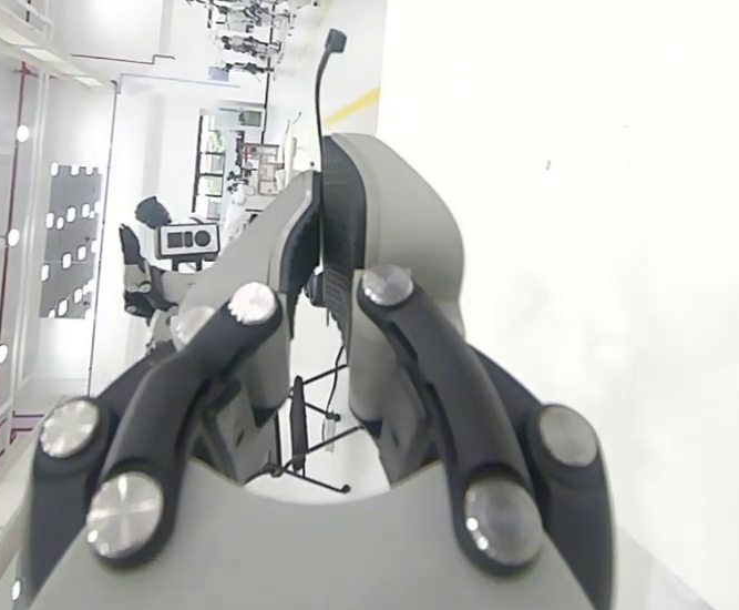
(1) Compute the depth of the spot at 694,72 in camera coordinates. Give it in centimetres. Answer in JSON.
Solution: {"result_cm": 25.2}
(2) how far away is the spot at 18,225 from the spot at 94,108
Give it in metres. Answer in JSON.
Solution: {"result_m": 1.852}
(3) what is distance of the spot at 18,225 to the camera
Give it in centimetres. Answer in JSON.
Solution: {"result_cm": 603.7}
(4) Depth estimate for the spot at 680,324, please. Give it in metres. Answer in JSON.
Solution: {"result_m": 0.281}
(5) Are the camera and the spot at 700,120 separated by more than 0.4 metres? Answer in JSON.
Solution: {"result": false}
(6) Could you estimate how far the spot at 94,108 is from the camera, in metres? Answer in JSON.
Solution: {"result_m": 6.057}
